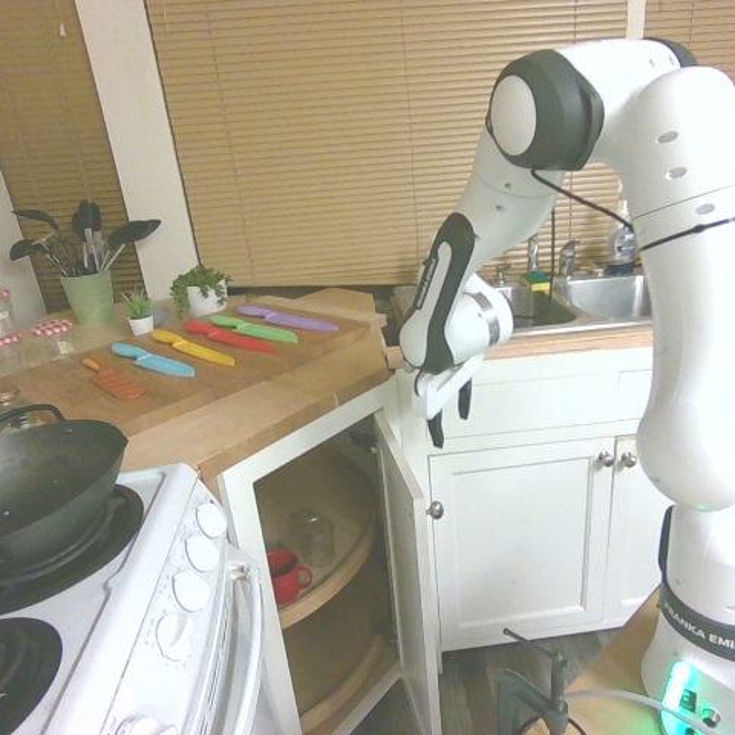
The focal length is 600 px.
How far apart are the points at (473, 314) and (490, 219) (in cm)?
18.1
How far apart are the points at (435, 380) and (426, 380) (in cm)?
2.2
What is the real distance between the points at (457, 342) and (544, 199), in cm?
23.8
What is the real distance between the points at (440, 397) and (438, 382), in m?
0.030
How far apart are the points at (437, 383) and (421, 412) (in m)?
0.055
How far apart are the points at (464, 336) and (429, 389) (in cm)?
15.8
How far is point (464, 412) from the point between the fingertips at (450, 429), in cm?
4.4
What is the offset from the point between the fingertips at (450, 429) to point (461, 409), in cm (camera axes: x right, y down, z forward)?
2.2, -3.7, 1.6
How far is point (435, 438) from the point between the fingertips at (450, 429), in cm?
4.9
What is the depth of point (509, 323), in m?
0.902
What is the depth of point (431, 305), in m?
0.818
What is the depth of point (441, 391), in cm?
103.0
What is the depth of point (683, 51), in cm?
57.4
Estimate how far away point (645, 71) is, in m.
0.548
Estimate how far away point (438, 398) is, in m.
1.028
